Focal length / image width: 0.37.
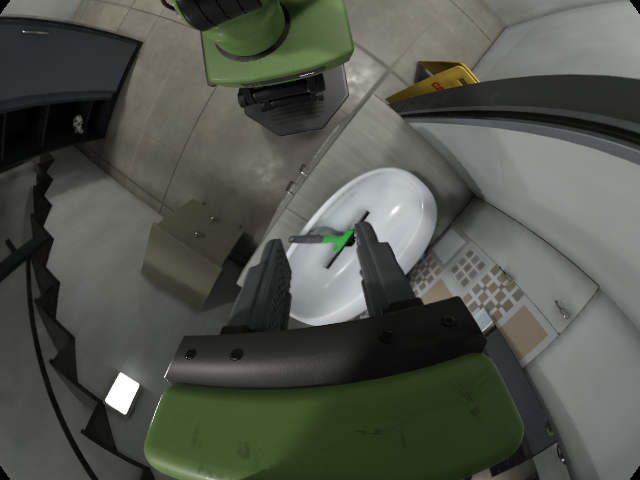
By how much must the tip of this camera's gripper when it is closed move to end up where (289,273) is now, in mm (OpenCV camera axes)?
(-21, 16, -3)

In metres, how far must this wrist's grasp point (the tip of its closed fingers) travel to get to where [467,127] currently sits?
0.34

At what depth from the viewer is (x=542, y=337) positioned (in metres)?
0.27

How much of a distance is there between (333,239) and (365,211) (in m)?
0.12

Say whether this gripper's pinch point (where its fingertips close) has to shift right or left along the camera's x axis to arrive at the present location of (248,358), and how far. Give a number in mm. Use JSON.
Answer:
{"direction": "left", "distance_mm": 21}

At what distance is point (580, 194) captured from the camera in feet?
0.49

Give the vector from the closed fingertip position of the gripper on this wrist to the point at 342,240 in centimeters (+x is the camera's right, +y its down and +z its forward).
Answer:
(6.3, -0.5, 51.7)

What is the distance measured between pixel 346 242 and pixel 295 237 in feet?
0.72

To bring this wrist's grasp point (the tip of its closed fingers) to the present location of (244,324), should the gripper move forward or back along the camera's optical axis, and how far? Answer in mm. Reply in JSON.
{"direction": "back", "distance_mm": 69}

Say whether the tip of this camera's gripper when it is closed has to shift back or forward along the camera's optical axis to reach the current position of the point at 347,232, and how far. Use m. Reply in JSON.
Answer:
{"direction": "forward", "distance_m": 0.512}

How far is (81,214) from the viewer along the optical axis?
37.68 inches

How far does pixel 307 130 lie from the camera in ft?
3.50

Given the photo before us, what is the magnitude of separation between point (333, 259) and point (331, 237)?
11.5cm

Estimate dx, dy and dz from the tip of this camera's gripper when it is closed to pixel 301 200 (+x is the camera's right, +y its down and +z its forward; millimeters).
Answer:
(-53, -118, 506)

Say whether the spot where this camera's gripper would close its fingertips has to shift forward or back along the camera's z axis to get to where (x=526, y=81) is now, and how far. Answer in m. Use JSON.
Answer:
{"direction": "forward", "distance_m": 0.023}

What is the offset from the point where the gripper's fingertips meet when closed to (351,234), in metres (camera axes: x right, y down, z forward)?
(0.090, -0.022, 0.526)

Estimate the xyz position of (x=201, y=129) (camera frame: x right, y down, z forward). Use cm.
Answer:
(-75.3, -70.2, 125.6)

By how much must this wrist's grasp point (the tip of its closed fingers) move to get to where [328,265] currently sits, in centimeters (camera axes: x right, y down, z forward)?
(2.5, 7.3, 57.4)

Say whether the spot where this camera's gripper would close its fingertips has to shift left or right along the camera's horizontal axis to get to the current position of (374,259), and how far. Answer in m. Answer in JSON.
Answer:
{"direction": "right", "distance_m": 0.024}

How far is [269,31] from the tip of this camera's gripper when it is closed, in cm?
36.3
